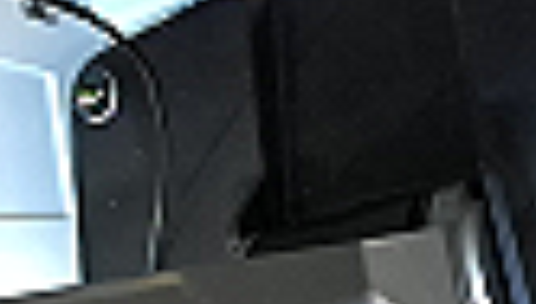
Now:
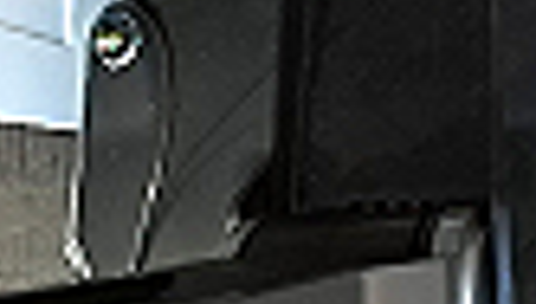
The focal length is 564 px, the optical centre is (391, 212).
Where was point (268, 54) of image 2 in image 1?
[243, 81]
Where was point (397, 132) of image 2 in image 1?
[380, 131]
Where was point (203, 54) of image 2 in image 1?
[182, 93]
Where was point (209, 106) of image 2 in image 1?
[196, 141]
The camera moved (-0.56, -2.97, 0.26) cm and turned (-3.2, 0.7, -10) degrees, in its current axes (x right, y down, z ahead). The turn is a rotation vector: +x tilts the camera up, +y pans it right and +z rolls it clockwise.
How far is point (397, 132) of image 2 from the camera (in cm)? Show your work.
Match in image 1: (380, 131)
Lens distortion: small
Corrected for the turn = (380, 131) rotated by (3.2, -0.7, 10) degrees = (390, 97)
Parallax in y = 97 - 132 = -35 px
Pixels from centre = 97 - 212 = -115 px
Depth = (focal length * move down - pixels from centre * move ahead) / parallax = (564 * (-2.97) - (-115) * 0.26) / (-35) = (-1675.08 - (-29.9)) / (-35) = -1645.18 / (-35) = 47.0 cm
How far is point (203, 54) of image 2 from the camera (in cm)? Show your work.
Match in image 1: (182, 93)
Lens distortion: small
Corrected for the turn = (182, 93) rotated by (3.2, -0.7, 10) degrees = (198, 23)
Parallax in y = 23 - 54 = -31 px
Pixels from centre = 23 - 212 = -189 px
Depth = (focal length * move down - pixels from centre * move ahead) / parallax = (564 * (-2.97) - (-189) * 0.26) / (-31) = (-1675.08 - (-49.14)) / (-31) = -1625.94 / (-31) = 52.4 cm
